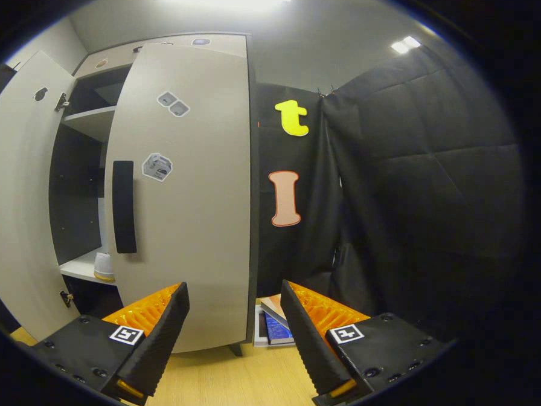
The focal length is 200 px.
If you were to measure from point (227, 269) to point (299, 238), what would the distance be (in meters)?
0.713

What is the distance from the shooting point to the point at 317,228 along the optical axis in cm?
102.1

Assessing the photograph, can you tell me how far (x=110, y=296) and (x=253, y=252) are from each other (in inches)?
21.21

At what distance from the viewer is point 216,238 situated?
1.056 ft

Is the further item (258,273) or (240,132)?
(258,273)

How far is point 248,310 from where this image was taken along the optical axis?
0.365m

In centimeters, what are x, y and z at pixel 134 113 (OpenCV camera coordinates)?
(-22.3, -18.0, 23.5)

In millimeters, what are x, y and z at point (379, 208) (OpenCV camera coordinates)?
(488, 24, 757)

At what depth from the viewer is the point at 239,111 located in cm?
33.2

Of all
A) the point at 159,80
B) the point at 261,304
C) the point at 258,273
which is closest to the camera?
the point at 159,80

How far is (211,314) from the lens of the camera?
1.064ft

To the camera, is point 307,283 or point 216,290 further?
point 307,283

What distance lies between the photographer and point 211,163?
313mm

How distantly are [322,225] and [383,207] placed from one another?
371 millimetres

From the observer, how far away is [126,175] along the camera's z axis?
0.683 ft

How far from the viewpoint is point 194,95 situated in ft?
0.949

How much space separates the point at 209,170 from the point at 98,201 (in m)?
0.491

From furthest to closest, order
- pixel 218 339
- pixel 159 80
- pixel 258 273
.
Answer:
pixel 258 273 > pixel 218 339 > pixel 159 80

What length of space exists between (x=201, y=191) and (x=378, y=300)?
3.130ft

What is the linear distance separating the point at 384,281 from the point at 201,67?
107.4 cm

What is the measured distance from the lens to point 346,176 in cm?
94.6

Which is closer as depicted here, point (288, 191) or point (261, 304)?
point (261, 304)

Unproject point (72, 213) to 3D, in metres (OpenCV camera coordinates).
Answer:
(-0.529, 0.033, 0.310)
